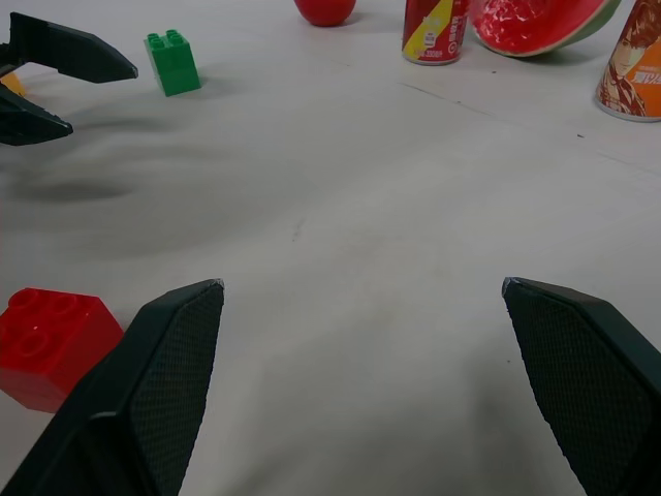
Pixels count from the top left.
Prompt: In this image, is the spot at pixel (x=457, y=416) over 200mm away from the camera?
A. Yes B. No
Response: B

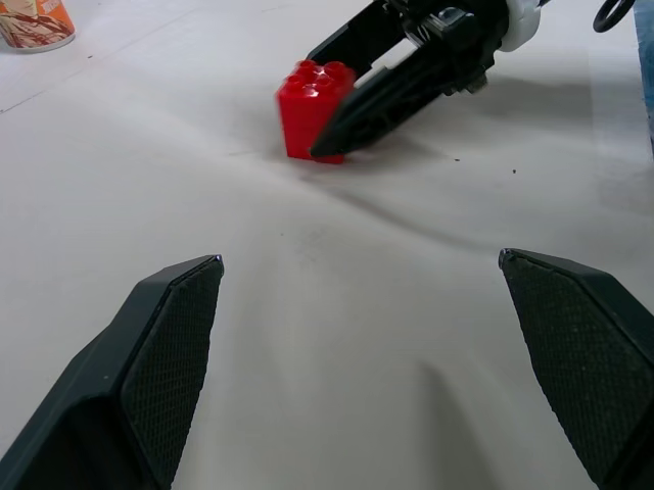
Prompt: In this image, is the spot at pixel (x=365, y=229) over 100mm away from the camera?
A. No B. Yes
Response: B

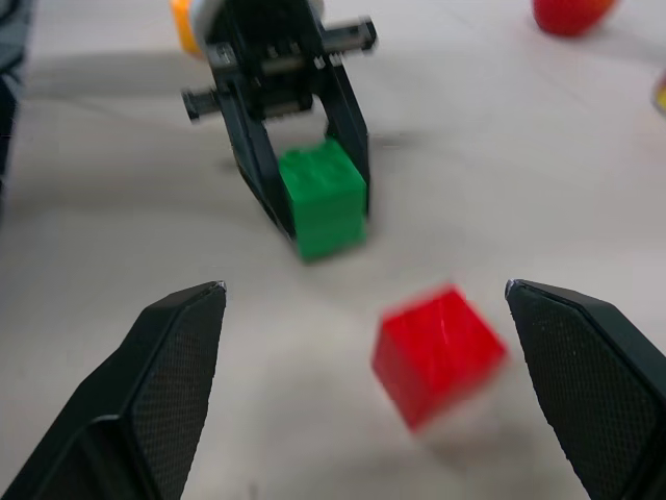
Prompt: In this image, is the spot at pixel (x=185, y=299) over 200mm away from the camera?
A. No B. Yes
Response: A

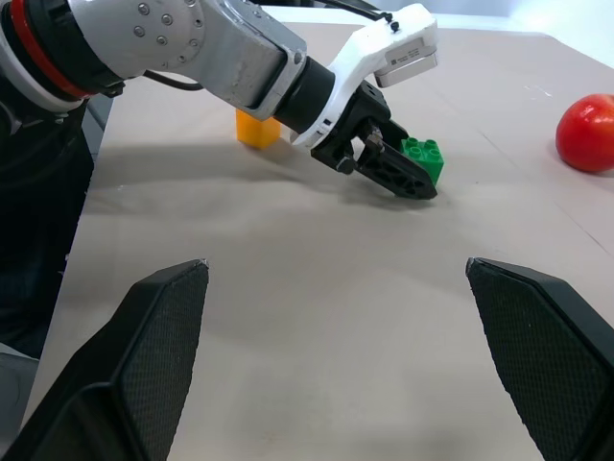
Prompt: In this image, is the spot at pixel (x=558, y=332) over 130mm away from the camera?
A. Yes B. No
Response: B

